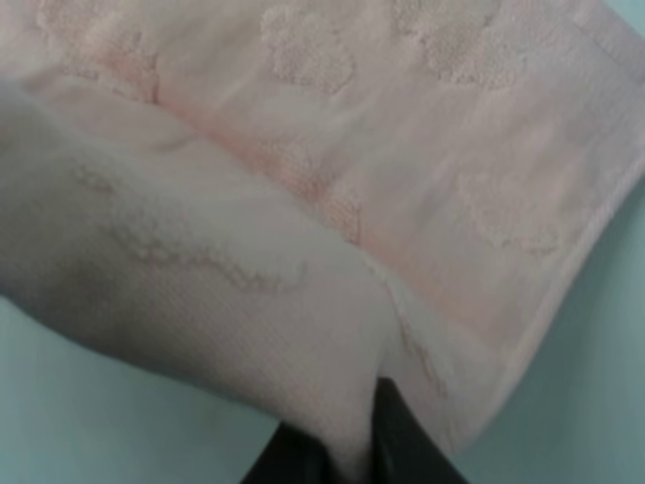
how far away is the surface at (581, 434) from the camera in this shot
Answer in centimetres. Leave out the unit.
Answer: 21.2
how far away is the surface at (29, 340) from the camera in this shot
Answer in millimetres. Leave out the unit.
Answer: 198
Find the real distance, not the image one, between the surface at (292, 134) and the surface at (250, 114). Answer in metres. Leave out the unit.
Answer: 0.015
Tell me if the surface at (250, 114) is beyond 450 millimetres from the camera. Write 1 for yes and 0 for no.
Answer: 0
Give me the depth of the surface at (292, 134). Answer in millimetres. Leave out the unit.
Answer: 200
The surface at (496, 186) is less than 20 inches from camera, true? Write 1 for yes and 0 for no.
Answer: 1
